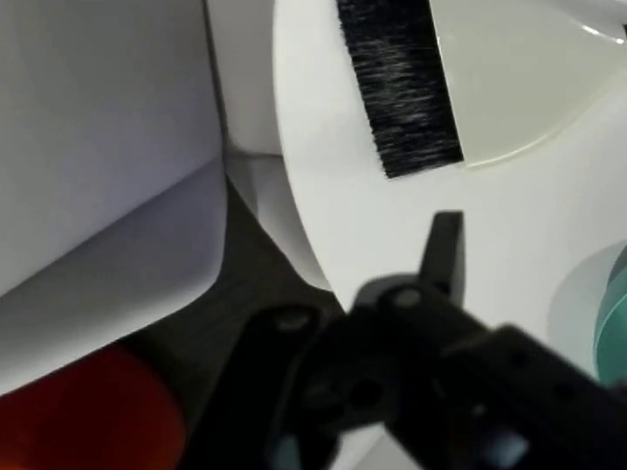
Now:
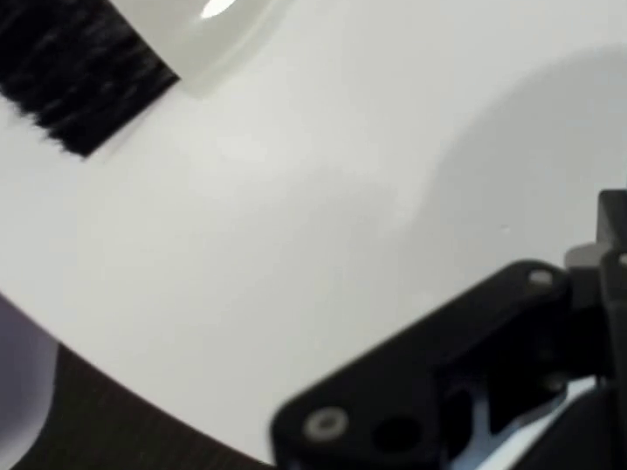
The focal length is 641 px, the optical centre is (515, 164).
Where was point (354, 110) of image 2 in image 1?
[533, 201]
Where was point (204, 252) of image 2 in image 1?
[419, 242]
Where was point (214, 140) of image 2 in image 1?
[455, 190]
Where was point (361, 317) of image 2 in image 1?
[480, 305]
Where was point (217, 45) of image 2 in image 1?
[490, 157]
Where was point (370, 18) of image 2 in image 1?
[564, 161]
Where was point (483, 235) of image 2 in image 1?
[567, 287]
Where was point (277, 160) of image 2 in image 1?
[481, 211]
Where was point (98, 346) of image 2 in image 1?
[337, 269]
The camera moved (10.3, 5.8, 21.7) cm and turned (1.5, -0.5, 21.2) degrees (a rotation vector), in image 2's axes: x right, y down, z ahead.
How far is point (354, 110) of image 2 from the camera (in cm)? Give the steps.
In image 1: (533, 201)
Lens distortion: small
With the camera's turn undone = (533, 201) rotated by (-1.5, 0.5, -21.2) degrees = (554, 207)
Parallax in x = 554 - 354 = 200 px
Pixels from centre = 554 - 515 = 39 px
Depth = (focal length * move right - pixels from centre * move ahead) / parallax = (641 * 10.3 - 39 * 21.7) / 200 = (6602.3 - 846.3) / 200 = 5756 / 200 = 28.8 cm
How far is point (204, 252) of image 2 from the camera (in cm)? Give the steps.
In image 1: (419, 242)
Lens distortion: small
With the camera's turn undone = (419, 242) rotated by (-1.5, 0.5, -21.2) degrees = (462, 287)
Parallax in x = 462 - 204 = 258 px
Pixels from centre = 462 - 515 = -53 px
Depth = (focal length * move right - pixels from centre * move ahead) / parallax = (641 * 10.3 - (-53) * 21.7) / 258 = (6602.3 - (-1150.1)) / 258 = 7752.4 / 258 = 30.0 cm
